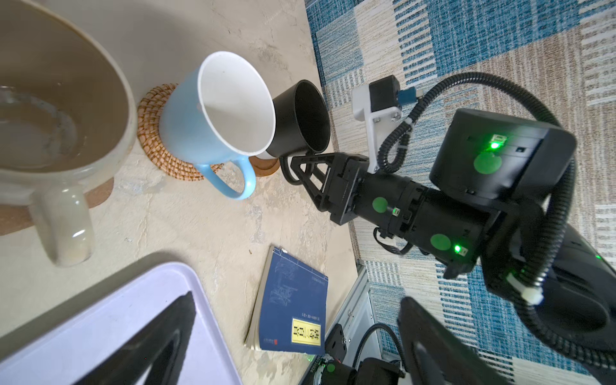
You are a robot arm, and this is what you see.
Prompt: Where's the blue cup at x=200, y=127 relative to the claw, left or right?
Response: Left

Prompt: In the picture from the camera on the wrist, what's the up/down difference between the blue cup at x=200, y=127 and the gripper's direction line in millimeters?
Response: Up 50 mm

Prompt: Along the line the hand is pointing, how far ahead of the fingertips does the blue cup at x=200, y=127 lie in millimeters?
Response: Approximately 110 mm

